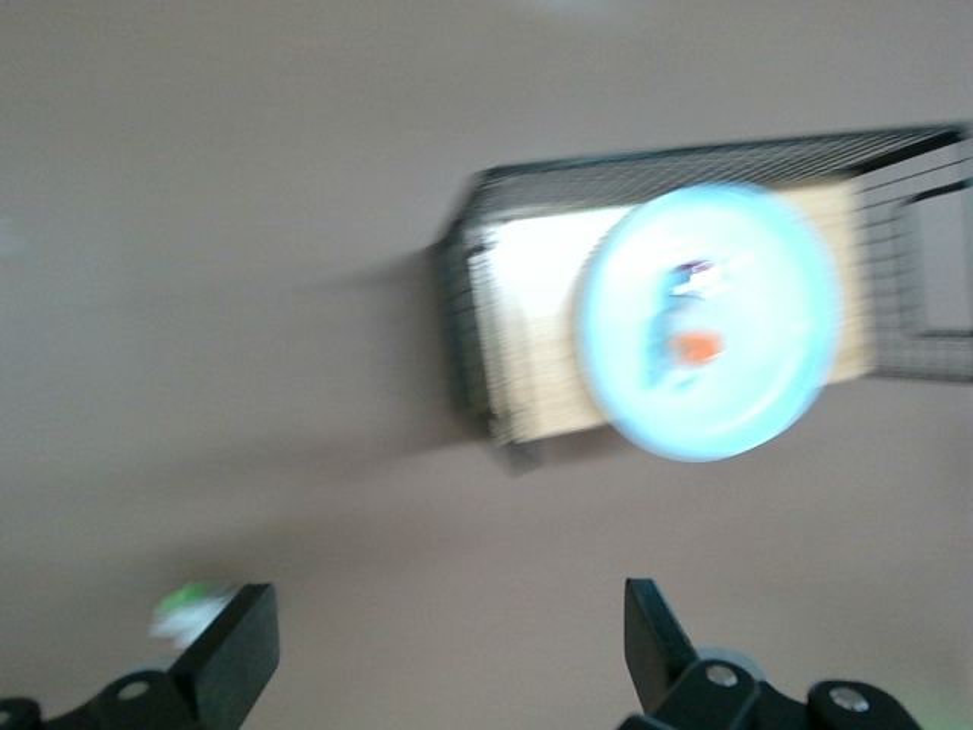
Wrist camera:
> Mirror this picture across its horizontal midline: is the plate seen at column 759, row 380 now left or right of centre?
Right
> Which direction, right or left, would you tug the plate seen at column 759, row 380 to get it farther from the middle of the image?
Right
